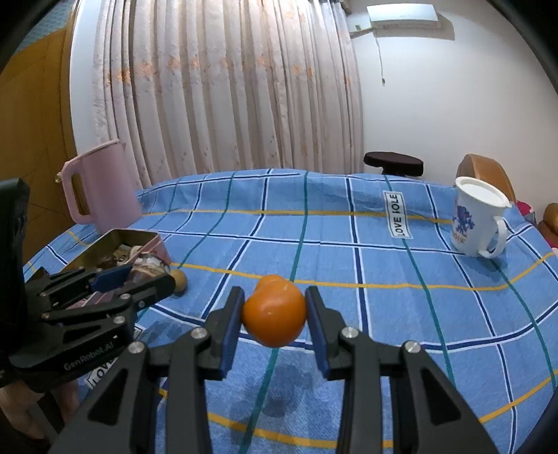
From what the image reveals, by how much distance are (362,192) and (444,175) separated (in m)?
2.289

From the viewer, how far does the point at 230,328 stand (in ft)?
0.267

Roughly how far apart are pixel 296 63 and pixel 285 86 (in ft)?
0.943

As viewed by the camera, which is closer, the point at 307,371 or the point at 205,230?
the point at 307,371

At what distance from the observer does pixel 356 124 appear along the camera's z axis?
1.990 m

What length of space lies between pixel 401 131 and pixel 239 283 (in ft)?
8.259

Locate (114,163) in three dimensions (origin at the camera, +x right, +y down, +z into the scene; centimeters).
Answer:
(-36.3, -17.4, 36.9)

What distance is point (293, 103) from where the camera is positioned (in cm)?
138.8

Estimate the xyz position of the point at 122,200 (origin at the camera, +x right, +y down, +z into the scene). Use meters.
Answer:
(-0.357, -0.092, 0.411)

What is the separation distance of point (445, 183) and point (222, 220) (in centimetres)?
247.3

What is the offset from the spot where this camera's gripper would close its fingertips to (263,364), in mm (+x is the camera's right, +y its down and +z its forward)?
(-8, 63, 19)

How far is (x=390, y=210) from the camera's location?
308mm

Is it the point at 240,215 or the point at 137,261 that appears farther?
the point at 240,215

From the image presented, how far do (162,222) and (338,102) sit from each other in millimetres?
2027

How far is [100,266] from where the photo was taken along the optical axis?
254 mm

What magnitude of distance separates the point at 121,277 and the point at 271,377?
0.150m

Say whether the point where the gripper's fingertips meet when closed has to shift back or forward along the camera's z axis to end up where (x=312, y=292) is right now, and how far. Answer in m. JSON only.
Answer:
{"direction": "back", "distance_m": 0.021}

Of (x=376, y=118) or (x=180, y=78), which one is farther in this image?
(x=376, y=118)

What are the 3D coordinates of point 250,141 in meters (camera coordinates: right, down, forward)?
(-0.146, -0.650, 1.324)

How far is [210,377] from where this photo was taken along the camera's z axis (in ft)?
0.204

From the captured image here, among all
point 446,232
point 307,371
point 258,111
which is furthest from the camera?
point 258,111

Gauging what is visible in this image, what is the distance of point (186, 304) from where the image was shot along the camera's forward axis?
21.1 cm

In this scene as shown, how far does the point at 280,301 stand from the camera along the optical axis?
0.102 meters

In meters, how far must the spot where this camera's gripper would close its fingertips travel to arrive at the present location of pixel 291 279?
0.104

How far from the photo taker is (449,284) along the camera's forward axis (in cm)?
18.2

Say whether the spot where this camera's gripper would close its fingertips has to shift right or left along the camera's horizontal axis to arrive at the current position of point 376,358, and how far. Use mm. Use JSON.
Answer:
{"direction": "right", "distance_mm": 34}

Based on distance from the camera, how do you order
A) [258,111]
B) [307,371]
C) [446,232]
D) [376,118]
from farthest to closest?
[376,118] → [258,111] → [446,232] → [307,371]
